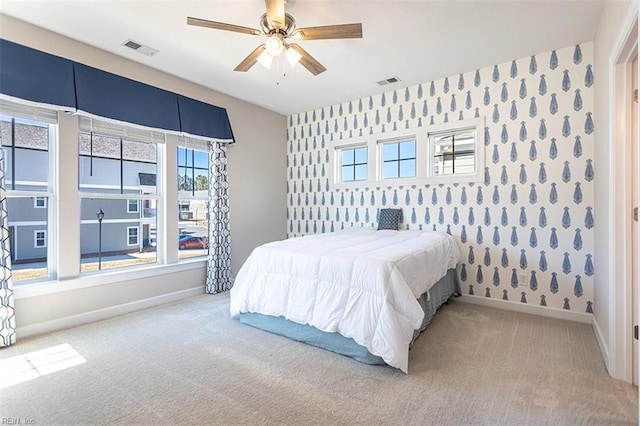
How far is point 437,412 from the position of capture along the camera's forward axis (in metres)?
1.67

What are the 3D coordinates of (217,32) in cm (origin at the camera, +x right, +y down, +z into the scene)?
(-93, -164, 276)

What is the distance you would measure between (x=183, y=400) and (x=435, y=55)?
146 inches

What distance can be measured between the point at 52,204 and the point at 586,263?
5218mm

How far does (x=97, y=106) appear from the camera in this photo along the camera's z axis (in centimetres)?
298

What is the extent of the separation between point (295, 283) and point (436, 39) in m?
2.63

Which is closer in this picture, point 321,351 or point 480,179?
point 321,351

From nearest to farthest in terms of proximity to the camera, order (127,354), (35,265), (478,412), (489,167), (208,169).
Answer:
(478,412), (127,354), (35,265), (489,167), (208,169)

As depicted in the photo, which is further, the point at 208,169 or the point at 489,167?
the point at 208,169

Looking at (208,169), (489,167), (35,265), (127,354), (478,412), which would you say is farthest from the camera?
(208,169)

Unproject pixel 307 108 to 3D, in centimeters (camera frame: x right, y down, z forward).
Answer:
(-20, -170, 493)

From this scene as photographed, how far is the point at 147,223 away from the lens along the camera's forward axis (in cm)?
363

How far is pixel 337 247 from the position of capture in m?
2.75

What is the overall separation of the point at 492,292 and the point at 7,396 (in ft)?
13.8

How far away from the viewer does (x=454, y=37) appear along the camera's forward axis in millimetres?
2859

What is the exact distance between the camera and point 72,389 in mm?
1888

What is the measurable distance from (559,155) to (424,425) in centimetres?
299

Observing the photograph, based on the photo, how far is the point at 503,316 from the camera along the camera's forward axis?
3.15 meters

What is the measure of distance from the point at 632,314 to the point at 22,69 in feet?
16.1

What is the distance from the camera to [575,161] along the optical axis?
304cm

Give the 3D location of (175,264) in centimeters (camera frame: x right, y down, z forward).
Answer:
(-180, 64, 378)

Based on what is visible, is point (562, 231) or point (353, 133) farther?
point (353, 133)

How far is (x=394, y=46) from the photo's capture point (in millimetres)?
3018
